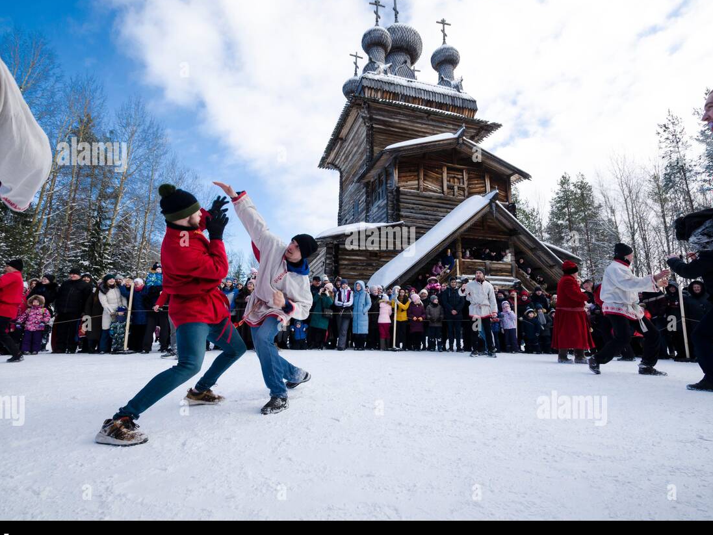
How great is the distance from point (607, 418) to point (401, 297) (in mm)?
9033

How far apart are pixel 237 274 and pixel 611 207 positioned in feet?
138

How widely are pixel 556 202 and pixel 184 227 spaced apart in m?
44.1

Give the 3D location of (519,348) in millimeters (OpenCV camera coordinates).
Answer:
(5131, 2545, 11781)

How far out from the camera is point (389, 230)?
17.1 m

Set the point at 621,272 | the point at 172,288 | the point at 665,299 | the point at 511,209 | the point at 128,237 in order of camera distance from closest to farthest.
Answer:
the point at 172,288 → the point at 621,272 → the point at 665,299 → the point at 511,209 → the point at 128,237

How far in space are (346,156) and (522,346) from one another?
18.0 metres

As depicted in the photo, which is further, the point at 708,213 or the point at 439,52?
the point at 439,52

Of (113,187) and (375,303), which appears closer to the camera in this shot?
(375,303)

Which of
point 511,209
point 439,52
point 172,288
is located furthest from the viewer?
point 439,52

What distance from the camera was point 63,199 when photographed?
66.7 feet

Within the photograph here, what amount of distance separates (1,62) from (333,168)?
2906cm

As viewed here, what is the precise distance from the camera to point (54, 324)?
1020 cm

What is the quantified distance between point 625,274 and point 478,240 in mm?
12569

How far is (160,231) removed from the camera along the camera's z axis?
78.8ft

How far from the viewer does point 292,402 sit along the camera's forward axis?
12.7 ft

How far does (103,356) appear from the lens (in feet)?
29.4

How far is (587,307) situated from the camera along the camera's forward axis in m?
10.0

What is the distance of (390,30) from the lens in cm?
3076

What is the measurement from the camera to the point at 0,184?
1.82m

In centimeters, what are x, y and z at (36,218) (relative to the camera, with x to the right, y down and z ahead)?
(-1459, -226, 1866)

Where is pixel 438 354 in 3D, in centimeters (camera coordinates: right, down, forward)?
(212, 223, 978)

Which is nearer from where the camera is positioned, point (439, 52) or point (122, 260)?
point (122, 260)
